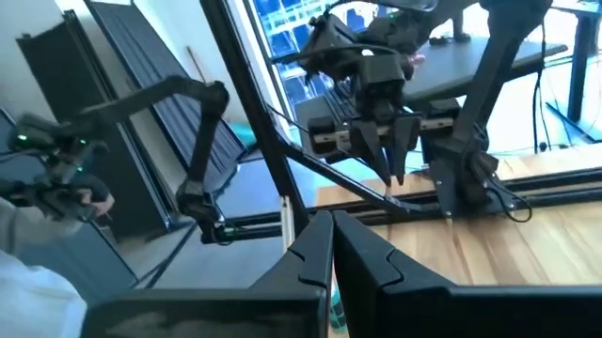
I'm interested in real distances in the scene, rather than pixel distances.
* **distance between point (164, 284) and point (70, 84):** 5.6 feet
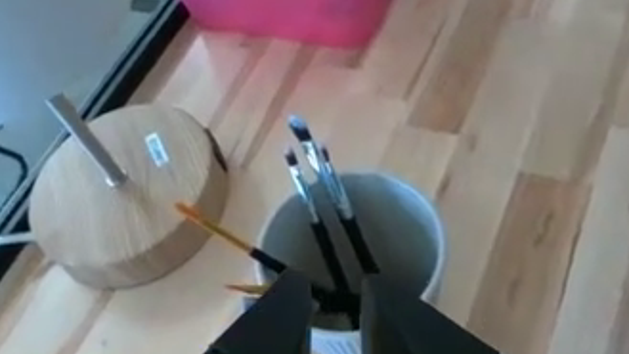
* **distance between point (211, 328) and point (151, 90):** 0.8 feet
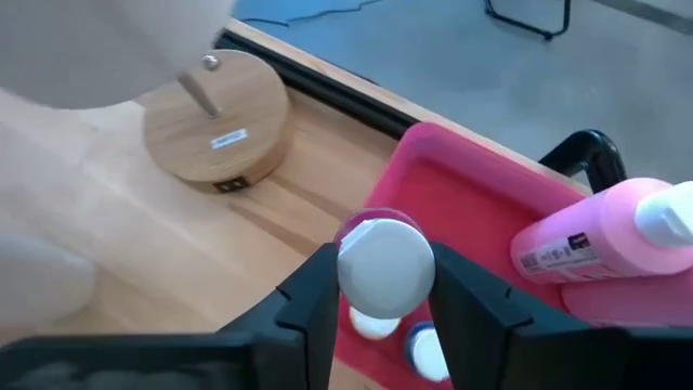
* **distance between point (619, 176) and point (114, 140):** 1.5 feet
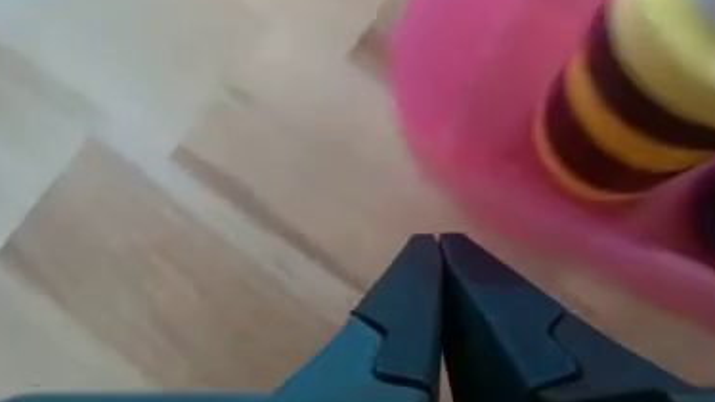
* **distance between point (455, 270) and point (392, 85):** 0.3 feet
